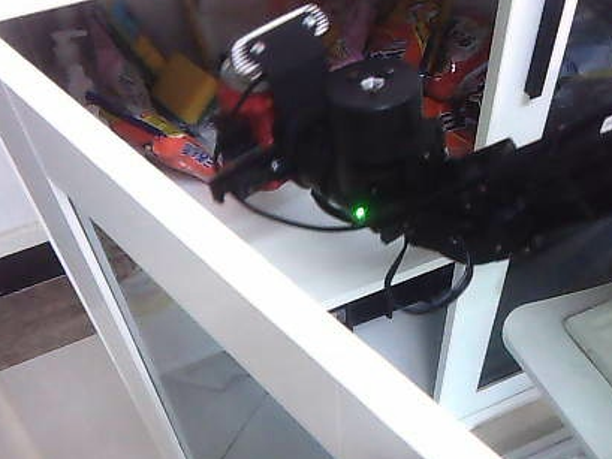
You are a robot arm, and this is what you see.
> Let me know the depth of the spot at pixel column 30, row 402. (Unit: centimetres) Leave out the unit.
127
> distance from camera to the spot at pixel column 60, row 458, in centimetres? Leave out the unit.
118
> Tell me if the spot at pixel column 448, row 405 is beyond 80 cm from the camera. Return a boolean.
True
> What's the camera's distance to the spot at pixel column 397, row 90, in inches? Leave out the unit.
17
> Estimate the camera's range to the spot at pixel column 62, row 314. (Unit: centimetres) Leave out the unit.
141
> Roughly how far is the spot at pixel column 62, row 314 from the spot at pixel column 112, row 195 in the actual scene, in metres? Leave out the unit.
1.18
